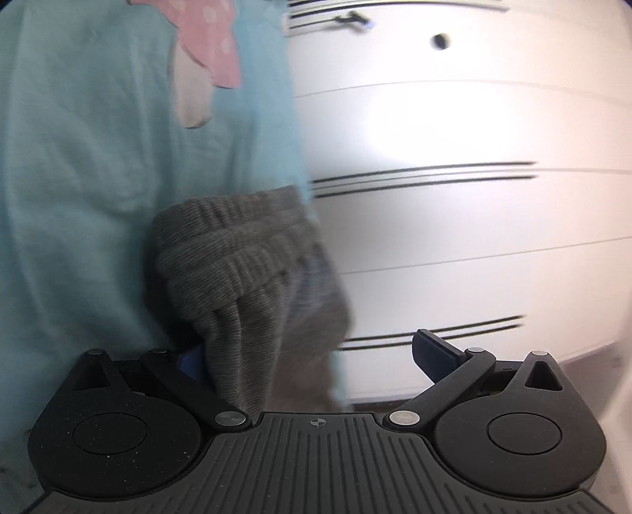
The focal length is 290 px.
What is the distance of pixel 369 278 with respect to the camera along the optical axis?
144.3 cm

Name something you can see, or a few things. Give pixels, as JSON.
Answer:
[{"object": "pants", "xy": [236, 253]}]

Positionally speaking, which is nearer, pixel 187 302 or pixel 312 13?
pixel 187 302

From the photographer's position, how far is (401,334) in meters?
1.54

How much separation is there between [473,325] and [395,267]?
617 mm

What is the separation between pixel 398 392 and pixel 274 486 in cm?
190.9

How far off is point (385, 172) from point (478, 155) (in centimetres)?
46.3

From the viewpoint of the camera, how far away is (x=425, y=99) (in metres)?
1.10

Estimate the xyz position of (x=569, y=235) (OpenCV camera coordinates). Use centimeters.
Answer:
(141.8, -14.5, 121.2)

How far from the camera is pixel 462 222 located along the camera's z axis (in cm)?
130.3

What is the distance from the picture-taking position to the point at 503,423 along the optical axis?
51mm

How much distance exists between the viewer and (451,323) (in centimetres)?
149.9

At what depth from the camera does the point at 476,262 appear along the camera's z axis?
53.83 inches

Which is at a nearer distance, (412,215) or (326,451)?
(326,451)

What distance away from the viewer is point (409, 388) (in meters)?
1.68

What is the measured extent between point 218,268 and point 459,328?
5.472ft

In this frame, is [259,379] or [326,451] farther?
[259,379]

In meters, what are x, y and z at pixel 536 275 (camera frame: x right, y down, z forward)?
(1.228, 0.086, 1.335)
